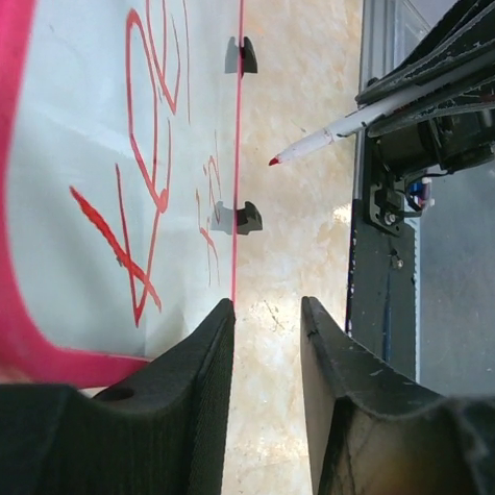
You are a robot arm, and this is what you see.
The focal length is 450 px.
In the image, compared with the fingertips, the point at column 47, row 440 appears lower.
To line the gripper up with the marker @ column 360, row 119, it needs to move 4.5 cm right.
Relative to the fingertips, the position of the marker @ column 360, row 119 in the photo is higher.
